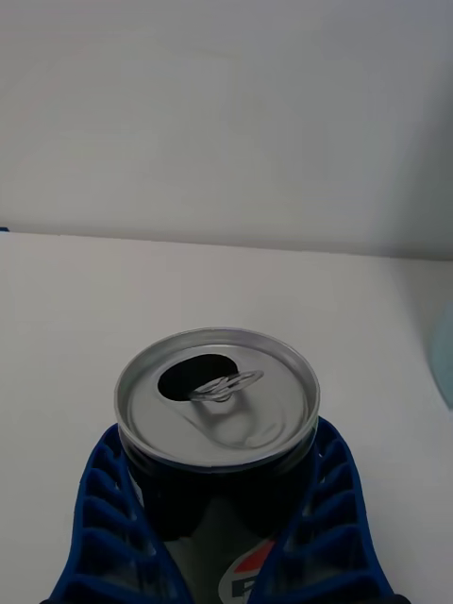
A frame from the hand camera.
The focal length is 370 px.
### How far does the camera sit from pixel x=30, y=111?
Its depth is about 28.6 cm.

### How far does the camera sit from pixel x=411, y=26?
Its depth is about 19.7 cm.

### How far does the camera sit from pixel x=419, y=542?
Its depth is about 15.4 cm.

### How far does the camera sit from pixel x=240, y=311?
Its depth is about 26.2 cm.

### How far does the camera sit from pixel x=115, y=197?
Its depth is about 32.3 cm.

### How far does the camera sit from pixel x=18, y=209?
Its depth is about 35.2 cm.

